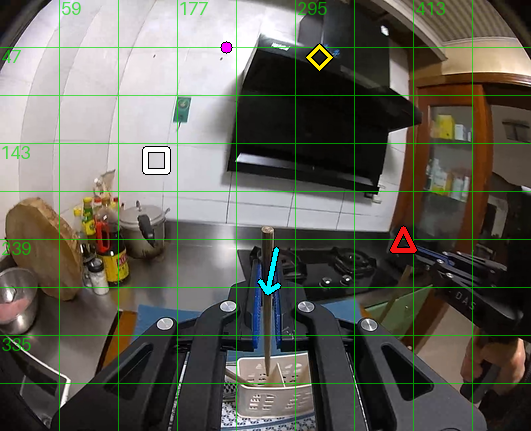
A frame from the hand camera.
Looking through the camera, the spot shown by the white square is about 0.840 meters away.
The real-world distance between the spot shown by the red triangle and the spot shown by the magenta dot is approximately 1.400 meters.
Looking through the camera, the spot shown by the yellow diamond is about 0.569 meters away.
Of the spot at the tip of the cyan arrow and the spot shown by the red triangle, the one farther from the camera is the spot shown by the red triangle.
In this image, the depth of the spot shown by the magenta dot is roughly 0.759 meters.
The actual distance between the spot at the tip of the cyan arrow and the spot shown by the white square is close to 0.944 meters.
